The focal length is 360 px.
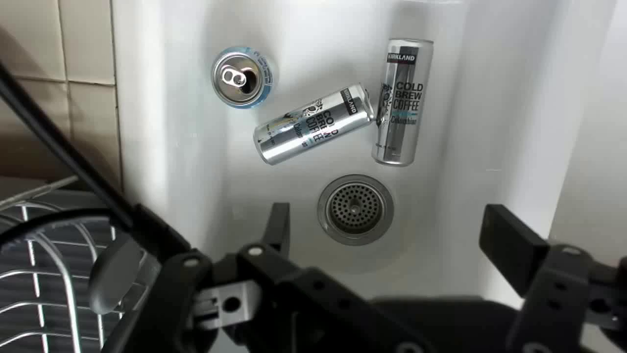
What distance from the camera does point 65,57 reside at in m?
0.302

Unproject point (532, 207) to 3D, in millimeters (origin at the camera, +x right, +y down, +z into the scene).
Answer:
(196, 26, 326)

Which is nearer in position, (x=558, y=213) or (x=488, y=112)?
(x=488, y=112)

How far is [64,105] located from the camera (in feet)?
1.026

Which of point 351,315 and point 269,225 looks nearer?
point 351,315

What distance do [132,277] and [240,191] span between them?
0.965 feet

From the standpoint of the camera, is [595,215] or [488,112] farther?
[595,215]

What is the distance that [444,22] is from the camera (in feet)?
1.465

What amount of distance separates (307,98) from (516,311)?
431mm

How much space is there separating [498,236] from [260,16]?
1.367ft

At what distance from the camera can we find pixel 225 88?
1.232 ft

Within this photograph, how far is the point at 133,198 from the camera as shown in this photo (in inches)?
12.91

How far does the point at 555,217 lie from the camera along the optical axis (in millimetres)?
591

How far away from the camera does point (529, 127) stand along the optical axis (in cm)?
31.0

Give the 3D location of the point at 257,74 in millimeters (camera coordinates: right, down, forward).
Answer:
(-61, -107, 373)

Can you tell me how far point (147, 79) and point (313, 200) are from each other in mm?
303

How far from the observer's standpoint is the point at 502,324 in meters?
0.086

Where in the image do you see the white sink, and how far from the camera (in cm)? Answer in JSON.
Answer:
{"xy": [179, 123], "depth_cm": 35.0}
